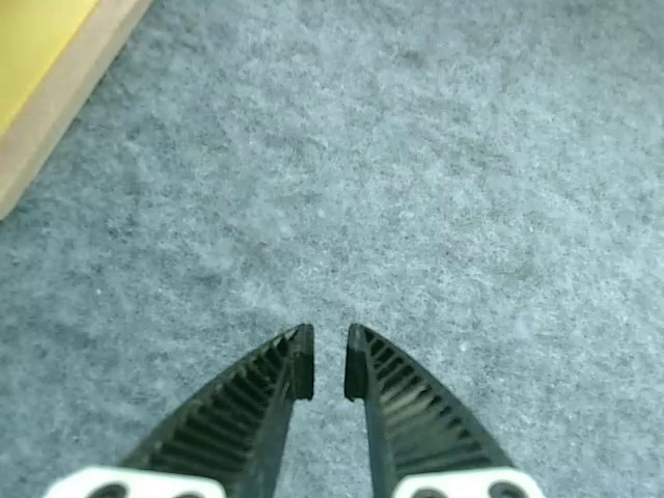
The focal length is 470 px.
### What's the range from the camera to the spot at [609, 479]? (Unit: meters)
about 0.162m

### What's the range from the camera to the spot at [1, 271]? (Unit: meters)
about 0.133m

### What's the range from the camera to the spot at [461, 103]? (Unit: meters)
about 0.191m

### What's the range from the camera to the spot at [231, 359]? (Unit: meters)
about 0.142m

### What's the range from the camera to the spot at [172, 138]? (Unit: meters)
about 0.156m

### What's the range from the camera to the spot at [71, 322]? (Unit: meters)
about 0.134m

